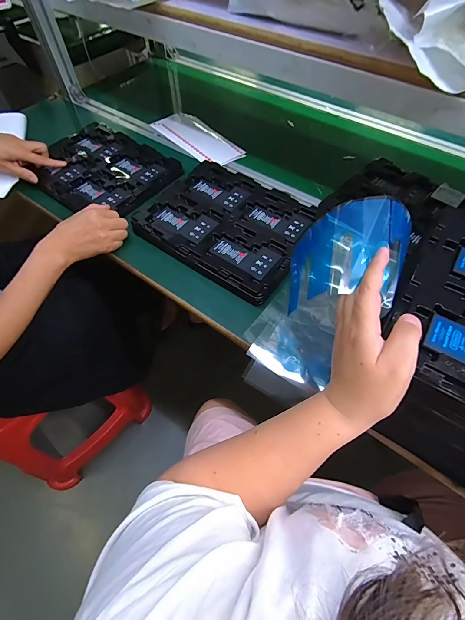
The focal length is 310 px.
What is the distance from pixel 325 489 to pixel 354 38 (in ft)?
1.98

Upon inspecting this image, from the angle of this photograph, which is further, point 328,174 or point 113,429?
point 113,429

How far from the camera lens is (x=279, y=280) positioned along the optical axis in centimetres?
49.2

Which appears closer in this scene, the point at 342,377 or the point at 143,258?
the point at 342,377

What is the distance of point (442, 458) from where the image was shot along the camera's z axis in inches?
13.38

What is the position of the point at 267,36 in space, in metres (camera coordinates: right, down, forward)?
(0.052, -0.414, 0.472)

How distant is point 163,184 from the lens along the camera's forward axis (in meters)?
0.62

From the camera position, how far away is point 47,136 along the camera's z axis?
1061 mm

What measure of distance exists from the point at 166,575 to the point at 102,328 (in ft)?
2.14

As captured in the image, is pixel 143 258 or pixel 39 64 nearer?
pixel 143 258

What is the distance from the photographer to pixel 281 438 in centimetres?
27.9

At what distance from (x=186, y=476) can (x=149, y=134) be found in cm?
74.6

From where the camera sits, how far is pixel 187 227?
1.756 feet

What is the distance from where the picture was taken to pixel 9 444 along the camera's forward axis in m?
0.73

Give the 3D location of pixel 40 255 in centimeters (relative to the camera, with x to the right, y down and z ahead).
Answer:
(-29.7, -8.5, 48.3)

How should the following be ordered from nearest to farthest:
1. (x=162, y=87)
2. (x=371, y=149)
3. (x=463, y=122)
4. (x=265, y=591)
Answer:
(x=265, y=591)
(x=463, y=122)
(x=371, y=149)
(x=162, y=87)

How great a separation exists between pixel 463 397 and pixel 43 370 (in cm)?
70.4

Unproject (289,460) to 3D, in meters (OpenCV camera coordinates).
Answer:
(0.050, 0.132, 0.275)

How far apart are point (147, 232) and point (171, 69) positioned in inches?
31.45

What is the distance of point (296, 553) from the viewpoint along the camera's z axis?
193 mm

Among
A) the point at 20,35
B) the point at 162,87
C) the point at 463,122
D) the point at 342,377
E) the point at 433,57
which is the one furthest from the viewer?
the point at 162,87

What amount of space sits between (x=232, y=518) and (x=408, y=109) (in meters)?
0.53

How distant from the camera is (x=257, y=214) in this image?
1.817 feet
